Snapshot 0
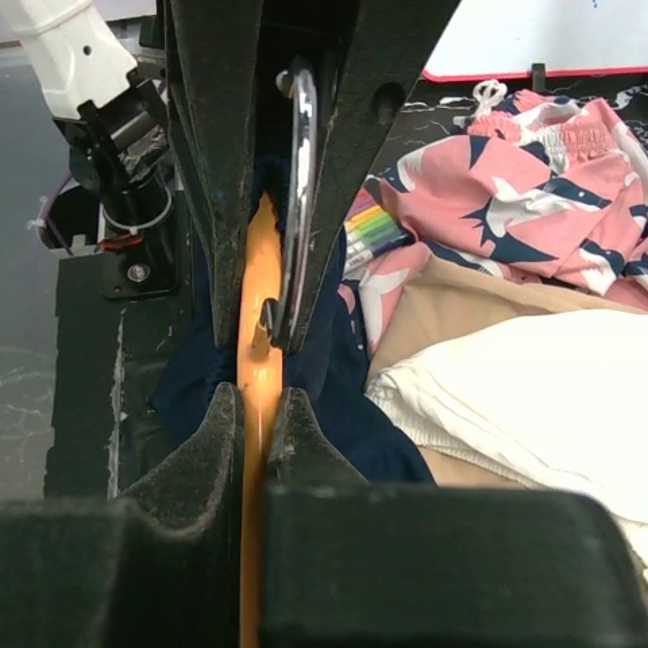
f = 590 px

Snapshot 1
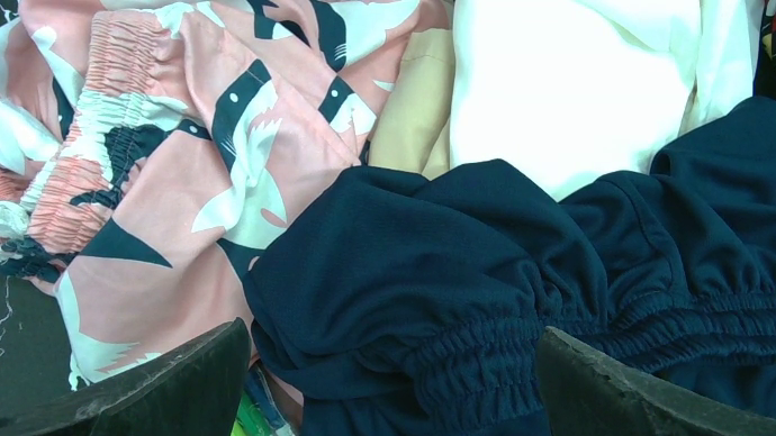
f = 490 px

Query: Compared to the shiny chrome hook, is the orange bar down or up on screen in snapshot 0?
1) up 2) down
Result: 2
